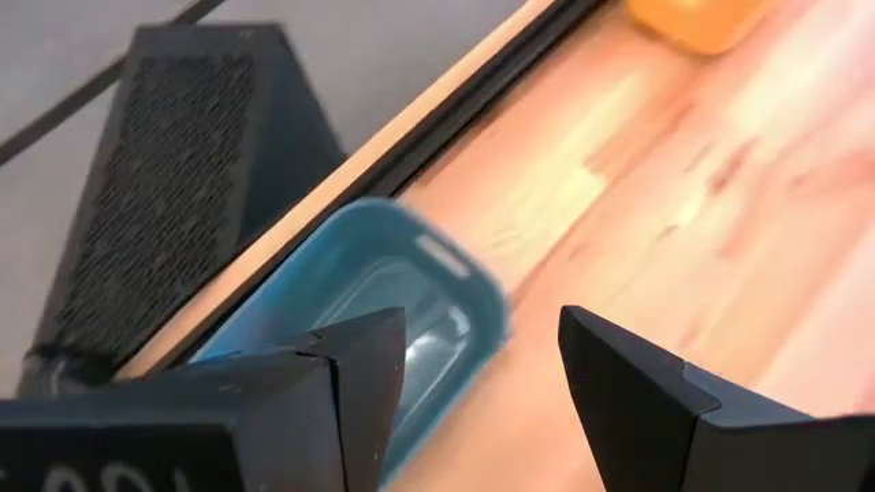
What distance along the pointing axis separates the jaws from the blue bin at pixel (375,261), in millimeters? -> Approximately 147 mm.
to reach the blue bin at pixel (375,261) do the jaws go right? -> No.
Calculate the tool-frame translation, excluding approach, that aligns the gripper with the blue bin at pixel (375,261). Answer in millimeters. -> Left by 50 mm; down by 40 mm.
